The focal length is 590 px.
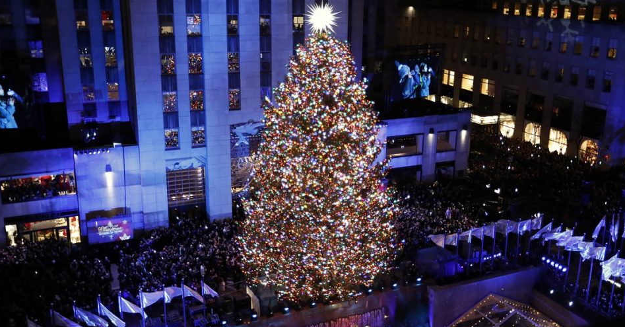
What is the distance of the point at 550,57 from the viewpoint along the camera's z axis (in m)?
56.6

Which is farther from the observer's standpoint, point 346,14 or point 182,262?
point 346,14

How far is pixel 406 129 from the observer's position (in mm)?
45102

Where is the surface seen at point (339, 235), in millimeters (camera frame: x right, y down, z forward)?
(1117, 2966, 24224)

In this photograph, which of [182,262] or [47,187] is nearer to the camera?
[182,262]

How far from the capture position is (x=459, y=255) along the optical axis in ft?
101

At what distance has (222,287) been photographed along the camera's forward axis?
28.1 meters

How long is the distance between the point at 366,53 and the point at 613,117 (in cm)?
2497

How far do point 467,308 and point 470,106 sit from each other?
4129 centimetres

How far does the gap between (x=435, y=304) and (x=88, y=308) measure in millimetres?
15682

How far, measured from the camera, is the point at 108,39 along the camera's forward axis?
40.0 m

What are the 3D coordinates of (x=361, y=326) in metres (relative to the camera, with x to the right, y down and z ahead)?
(2.31, 7.56, 27.33)

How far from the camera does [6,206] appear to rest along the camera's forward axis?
34525mm

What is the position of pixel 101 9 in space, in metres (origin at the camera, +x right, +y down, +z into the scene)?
(-14.08, -10.29, 39.59)

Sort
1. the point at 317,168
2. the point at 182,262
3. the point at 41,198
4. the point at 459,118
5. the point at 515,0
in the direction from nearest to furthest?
the point at 317,168, the point at 182,262, the point at 41,198, the point at 459,118, the point at 515,0

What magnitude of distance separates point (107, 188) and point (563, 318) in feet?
88.1

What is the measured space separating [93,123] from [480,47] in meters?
43.0

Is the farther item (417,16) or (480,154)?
(417,16)

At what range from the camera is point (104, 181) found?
3659cm

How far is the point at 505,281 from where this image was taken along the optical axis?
29.1 m

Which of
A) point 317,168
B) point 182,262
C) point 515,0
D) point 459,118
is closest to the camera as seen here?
point 317,168

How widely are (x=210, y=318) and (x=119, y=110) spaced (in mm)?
21553

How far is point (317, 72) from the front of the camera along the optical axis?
23.5 metres
